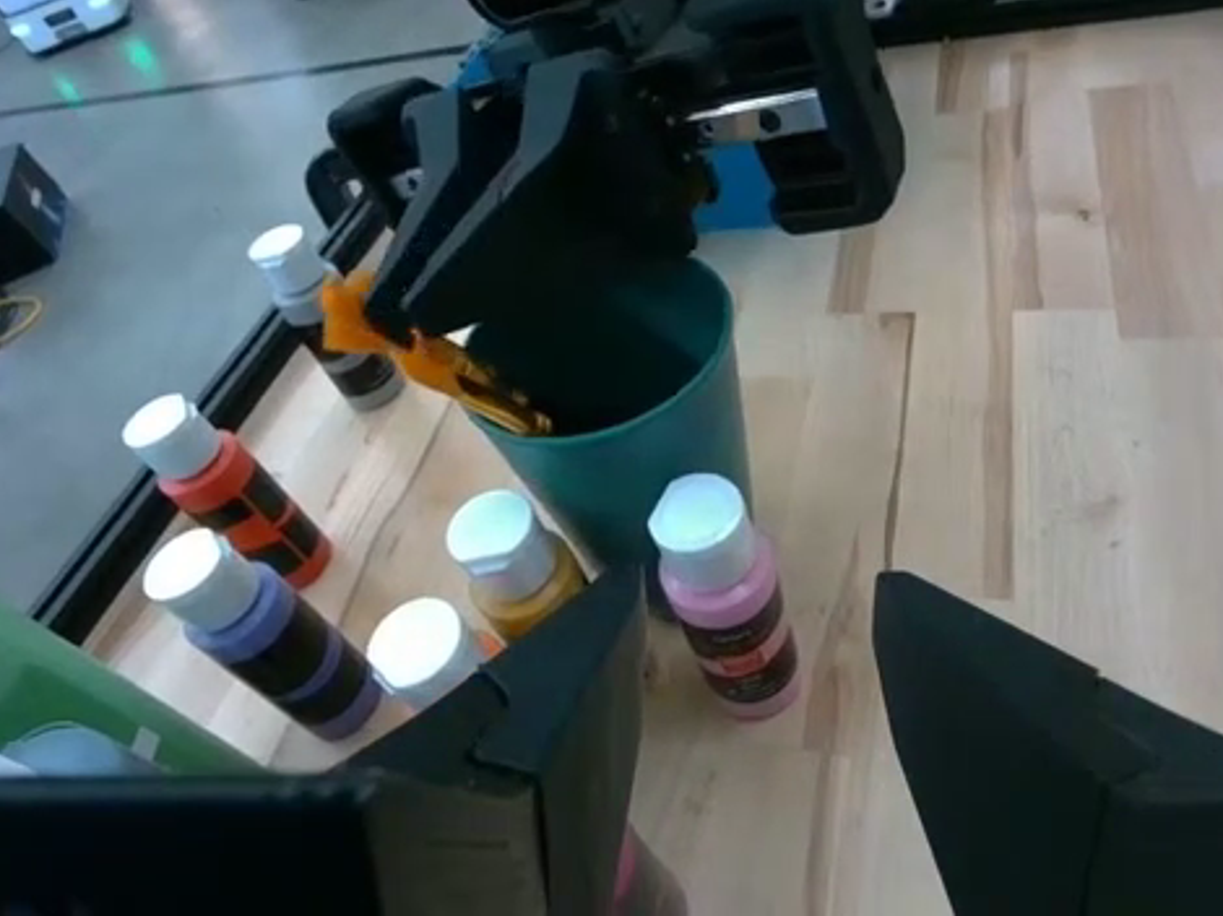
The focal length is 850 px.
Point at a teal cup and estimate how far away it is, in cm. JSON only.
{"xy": [620, 357], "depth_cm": 26.0}
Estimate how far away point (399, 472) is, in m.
0.41
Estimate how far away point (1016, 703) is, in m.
0.07
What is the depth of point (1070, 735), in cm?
6.4
